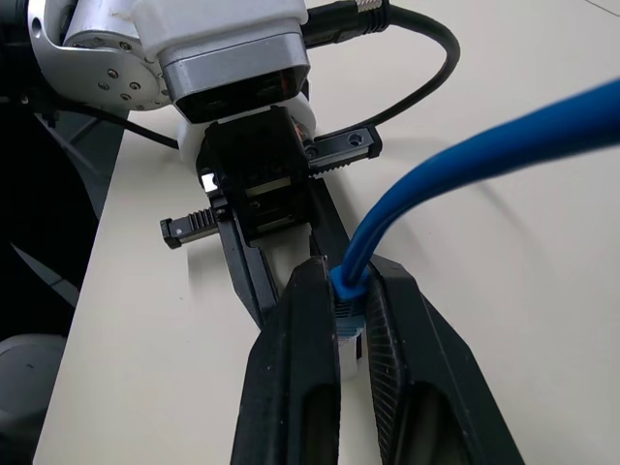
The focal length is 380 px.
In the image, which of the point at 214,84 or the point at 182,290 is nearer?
the point at 214,84

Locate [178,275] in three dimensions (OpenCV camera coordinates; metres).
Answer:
(-0.067, 0.023, 0.201)

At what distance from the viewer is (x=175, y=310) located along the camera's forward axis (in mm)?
190

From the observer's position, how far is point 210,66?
0.10 m

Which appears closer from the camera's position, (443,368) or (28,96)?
(443,368)

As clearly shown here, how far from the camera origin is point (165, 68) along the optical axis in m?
0.10

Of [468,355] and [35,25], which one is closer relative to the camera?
[468,355]

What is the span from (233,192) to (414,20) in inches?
3.40

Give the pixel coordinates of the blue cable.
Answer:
(455, 160)

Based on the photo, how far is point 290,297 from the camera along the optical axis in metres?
0.07

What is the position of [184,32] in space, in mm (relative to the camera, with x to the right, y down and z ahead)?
(-29, -48, 91)

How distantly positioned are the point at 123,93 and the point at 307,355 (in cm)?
18.1

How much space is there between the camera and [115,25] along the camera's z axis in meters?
0.16

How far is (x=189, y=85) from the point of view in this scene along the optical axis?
3.77 inches

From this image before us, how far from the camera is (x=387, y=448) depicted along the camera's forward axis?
0.223ft

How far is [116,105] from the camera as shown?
0.20m

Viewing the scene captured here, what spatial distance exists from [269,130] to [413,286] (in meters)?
0.09

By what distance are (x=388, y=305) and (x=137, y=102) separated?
18.3cm
